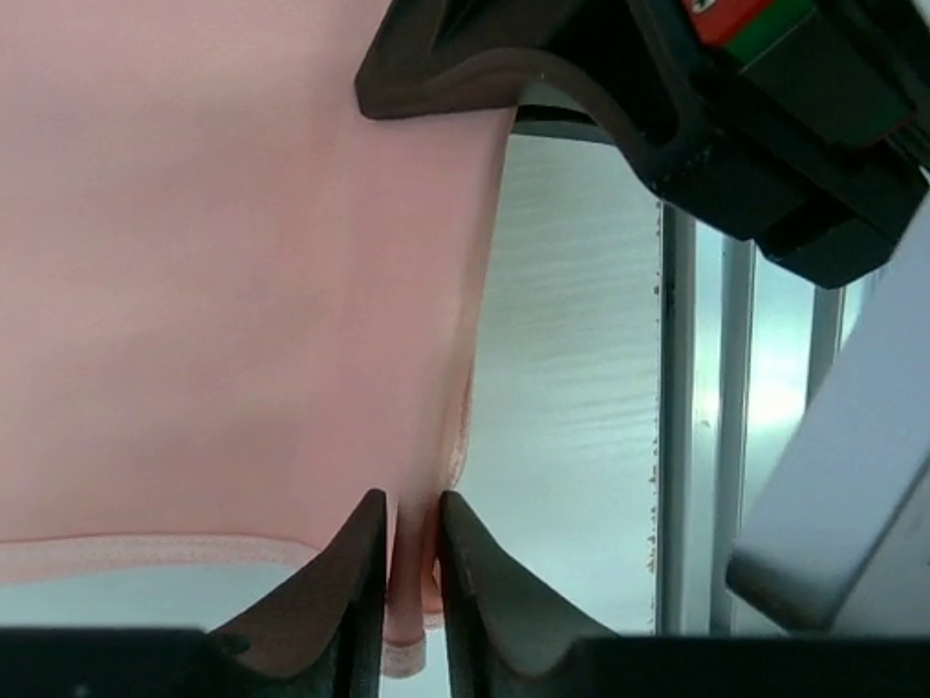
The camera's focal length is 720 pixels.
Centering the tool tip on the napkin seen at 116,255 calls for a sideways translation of 7.5 centimetres left.
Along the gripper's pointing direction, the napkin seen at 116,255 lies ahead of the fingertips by 6.8 centimetres.
